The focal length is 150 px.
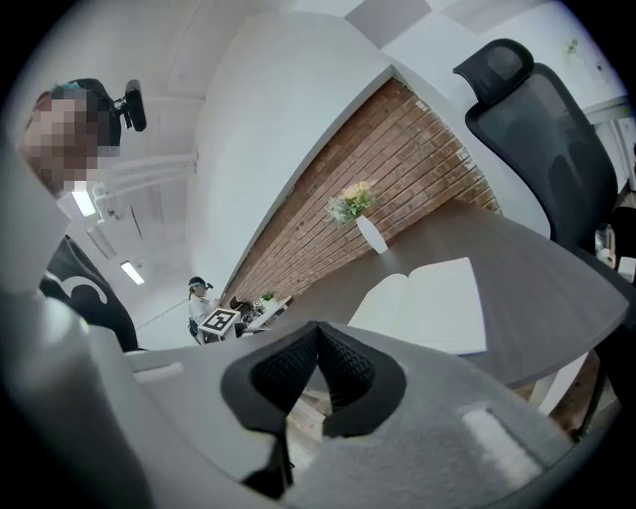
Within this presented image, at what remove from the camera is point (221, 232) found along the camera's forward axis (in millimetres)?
1612

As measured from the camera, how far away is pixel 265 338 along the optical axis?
0.073m

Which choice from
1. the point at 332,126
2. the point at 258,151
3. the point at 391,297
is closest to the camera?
the point at 391,297

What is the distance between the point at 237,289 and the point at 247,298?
315 millimetres

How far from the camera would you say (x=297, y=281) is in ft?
4.640

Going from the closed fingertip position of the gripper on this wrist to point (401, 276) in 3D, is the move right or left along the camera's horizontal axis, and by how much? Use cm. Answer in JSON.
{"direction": "right", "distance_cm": 23.9}

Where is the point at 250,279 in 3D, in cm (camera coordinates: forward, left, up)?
(194.8, 91.3, -41.1)

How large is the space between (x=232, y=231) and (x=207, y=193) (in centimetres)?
62.7

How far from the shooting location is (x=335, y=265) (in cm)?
110.8

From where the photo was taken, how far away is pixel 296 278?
55.39 inches

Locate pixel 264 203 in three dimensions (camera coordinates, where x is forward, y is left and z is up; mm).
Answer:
(1069, 394, 350)

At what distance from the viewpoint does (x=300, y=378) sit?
7.6 cm

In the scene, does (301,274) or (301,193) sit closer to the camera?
(301,193)

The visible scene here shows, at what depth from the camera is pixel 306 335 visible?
0.084 metres

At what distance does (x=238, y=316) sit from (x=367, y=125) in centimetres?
96.9

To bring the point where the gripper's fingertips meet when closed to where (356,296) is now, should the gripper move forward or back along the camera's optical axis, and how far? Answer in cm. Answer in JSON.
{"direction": "forward", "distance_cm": 40.8}

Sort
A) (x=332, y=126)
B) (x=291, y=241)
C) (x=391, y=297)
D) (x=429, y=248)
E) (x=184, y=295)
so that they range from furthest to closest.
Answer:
1. (x=184, y=295)
2. (x=291, y=241)
3. (x=332, y=126)
4. (x=429, y=248)
5. (x=391, y=297)

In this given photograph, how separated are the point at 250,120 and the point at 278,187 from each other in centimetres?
57.3

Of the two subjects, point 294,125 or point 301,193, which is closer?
point 294,125

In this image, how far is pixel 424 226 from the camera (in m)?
0.573

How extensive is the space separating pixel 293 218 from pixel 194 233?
88.81 inches

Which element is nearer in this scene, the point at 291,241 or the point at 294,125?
the point at 294,125

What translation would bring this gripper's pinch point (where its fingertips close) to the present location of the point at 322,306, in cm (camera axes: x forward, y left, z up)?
(55.3, -3.0, -20.5)

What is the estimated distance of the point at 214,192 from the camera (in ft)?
4.608

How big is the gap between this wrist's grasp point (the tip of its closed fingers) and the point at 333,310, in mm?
476

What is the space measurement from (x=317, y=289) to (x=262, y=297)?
85.3cm

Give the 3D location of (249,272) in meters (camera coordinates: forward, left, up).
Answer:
(1.875, 0.889, -0.303)
